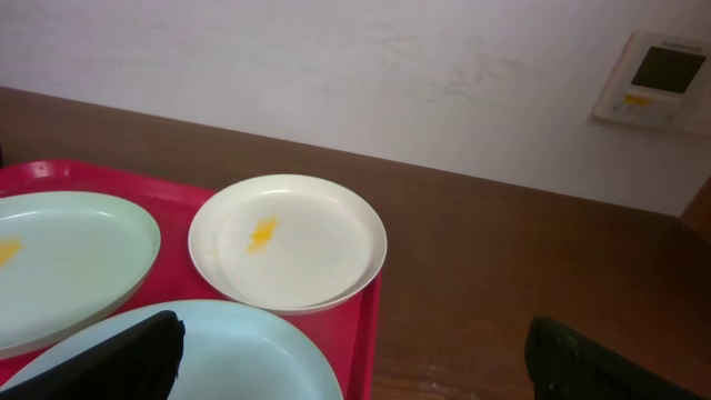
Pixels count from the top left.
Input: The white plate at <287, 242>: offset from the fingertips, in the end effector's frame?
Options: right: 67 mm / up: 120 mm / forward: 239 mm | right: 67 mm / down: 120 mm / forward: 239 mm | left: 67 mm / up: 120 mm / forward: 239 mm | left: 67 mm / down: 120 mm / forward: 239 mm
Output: left: 67 mm / down: 120 mm / forward: 239 mm
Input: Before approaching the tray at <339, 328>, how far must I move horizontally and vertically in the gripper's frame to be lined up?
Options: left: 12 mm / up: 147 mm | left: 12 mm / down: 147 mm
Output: left: 12 mm / down: 147 mm
